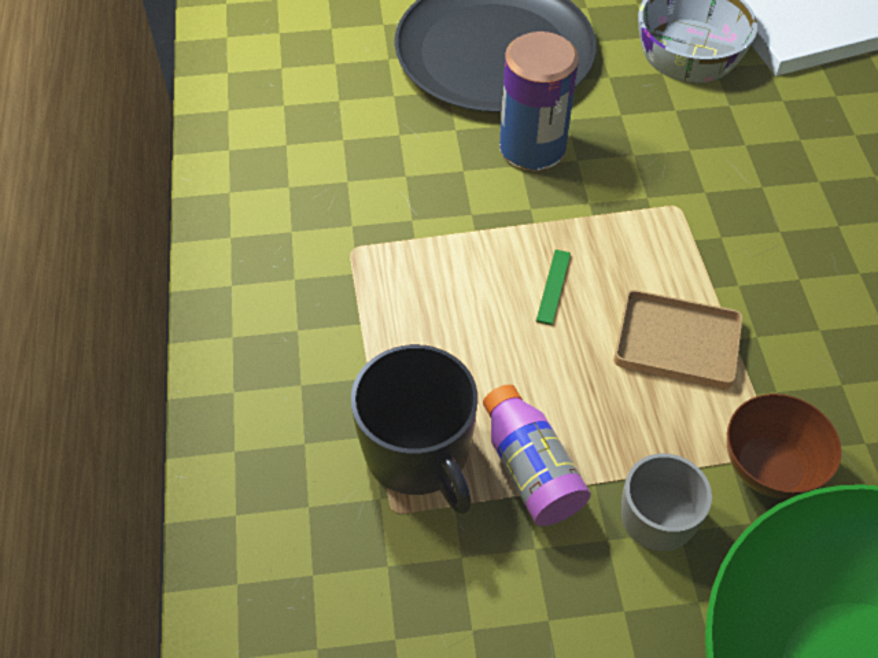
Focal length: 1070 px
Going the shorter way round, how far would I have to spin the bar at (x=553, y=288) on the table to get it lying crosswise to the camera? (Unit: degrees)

75°

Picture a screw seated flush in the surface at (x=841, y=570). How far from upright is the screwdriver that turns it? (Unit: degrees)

30°

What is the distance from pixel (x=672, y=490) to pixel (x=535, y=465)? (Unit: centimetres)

12 cm

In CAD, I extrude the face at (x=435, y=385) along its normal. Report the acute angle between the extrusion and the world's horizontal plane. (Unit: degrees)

4°

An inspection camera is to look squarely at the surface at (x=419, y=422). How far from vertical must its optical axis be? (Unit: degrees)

0°

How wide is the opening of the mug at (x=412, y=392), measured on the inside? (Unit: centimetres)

9 cm

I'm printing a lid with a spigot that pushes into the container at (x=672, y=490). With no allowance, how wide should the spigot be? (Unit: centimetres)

6 cm

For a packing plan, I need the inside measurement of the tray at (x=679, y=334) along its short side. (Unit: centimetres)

7 cm

